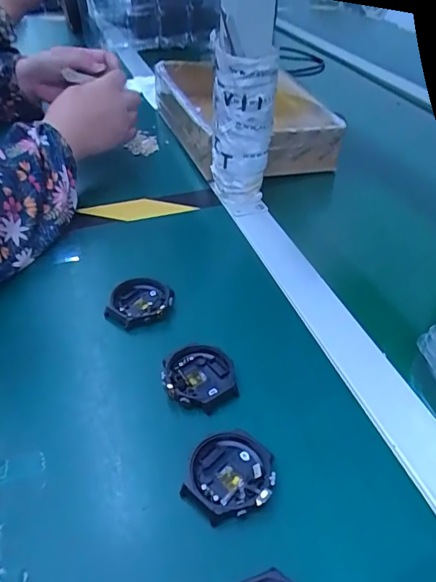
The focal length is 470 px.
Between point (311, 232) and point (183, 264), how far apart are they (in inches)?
8.96

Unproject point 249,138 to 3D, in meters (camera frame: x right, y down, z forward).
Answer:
(0.031, -0.152, 0.462)

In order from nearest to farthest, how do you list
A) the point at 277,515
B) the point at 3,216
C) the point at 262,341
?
the point at 277,515 → the point at 3,216 → the point at 262,341

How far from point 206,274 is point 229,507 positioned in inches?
11.66

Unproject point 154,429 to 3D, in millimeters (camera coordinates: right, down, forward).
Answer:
(-42, 91, 306)

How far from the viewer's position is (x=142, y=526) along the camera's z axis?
10.14 inches

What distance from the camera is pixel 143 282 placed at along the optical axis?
0.400 meters

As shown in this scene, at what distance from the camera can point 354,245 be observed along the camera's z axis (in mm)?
688

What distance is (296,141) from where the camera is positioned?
0.549 m

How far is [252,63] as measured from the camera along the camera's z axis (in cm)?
41.0

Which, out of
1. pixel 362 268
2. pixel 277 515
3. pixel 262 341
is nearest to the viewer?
pixel 277 515

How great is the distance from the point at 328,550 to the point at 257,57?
38.1 cm

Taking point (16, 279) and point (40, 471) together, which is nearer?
point (40, 471)

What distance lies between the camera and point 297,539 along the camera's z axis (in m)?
0.258

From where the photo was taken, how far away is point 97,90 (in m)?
0.527

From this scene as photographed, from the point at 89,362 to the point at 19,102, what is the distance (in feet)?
1.696

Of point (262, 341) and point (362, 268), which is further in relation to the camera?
point (362, 268)

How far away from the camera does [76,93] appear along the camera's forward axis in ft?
1.716

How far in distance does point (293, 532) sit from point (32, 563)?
0.140 meters

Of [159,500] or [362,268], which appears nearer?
[159,500]

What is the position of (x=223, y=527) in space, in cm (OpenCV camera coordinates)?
(0.3, 13.2, 25.9)

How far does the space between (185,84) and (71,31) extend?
2.498ft

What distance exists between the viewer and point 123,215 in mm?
502
